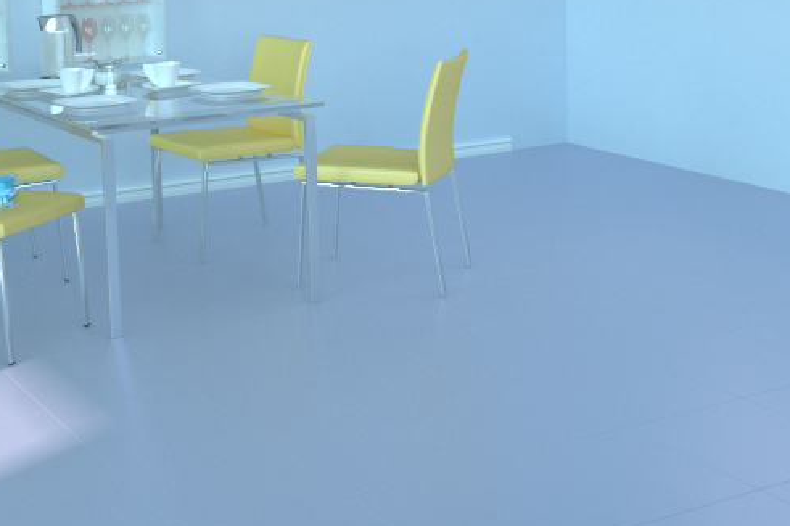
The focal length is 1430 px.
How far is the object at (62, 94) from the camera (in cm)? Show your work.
Opposite edges: (37, 92), (103, 92)
True size ≈ 20.7 cm
Size in pixels = 103 − 37 = 66 px
Depth = focal length × true size / size in pixels = 1430 × 20.7 / 66 = 448.5 cm
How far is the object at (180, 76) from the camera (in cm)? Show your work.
Opposite edges: (125, 73), (201, 73)
True size ≈ 25.9 cm
Size in pixels = 201 − 125 = 76 px
Depth = focal length × true size / size in pixels = 1430 × 25.9 / 76 = 487.3 cm
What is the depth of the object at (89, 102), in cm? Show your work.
Opposite edges: (55, 104), (135, 98)
True size ≈ 23.7 cm
Size in pixels = √((135 − 55)² + (104 − 98)²) = 80 px
Depth = focal length × true size / size in pixels = 1430 × 23.7 / 80 = 423.6 cm
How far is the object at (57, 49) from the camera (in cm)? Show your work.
Opposite edges: (55, 14), (55, 77)
True size ≈ 21.6 cm
Size in pixels = 77 − 14 = 63 px
Depth = focal length × true size / size in pixels = 1430 × 21.6 / 63 = 490.3 cm
